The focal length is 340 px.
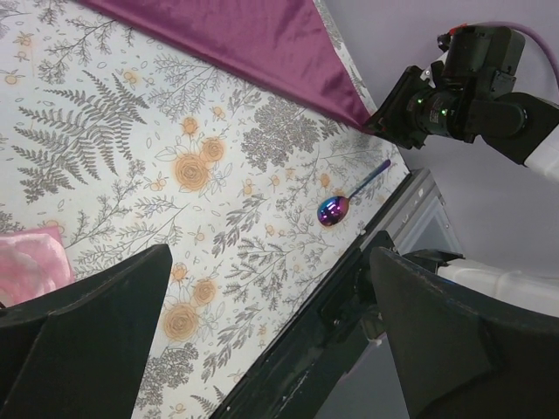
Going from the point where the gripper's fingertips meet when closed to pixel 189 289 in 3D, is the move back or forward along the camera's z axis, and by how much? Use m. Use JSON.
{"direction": "forward", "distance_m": 0.241}

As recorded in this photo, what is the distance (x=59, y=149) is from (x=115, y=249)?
0.11 meters

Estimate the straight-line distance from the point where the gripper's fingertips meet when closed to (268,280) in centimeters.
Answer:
31.2

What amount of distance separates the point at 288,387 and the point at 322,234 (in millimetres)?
216

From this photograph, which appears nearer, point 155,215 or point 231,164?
point 155,215

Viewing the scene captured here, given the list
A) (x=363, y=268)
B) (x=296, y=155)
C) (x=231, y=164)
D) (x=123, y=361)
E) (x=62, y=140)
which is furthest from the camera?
(x=363, y=268)

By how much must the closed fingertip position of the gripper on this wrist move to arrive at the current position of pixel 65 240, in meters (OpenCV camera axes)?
(-0.197, 0.009, 0.177)

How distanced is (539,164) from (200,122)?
363 millimetres

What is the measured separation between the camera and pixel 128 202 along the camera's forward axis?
362 mm

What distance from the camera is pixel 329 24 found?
570 mm

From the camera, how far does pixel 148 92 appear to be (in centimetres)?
38.5

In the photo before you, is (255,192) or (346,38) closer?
(255,192)

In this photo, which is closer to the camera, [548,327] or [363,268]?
[548,327]

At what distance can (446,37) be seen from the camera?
0.48 meters

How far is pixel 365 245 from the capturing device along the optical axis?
56.1 centimetres

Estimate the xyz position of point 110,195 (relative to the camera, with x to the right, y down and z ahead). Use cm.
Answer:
(-16.8, -1.8, 35.3)

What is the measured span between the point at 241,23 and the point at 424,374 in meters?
0.49

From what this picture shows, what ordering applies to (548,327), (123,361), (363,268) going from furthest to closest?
1. (363,268)
2. (123,361)
3. (548,327)

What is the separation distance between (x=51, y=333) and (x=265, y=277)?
38.5 cm

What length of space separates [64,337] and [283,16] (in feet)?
1.78

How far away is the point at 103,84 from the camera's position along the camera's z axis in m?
0.36

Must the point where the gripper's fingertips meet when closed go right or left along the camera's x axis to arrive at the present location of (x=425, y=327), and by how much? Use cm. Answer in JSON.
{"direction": "right", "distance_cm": 4.5}

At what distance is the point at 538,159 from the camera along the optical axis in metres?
0.33

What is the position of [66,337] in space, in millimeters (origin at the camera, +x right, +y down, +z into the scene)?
(-46, 28, 76)

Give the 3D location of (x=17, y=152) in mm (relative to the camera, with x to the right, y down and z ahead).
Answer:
(-235, -55, 311)

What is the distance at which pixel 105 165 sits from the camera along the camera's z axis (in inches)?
13.88

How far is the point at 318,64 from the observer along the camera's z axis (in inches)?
21.29
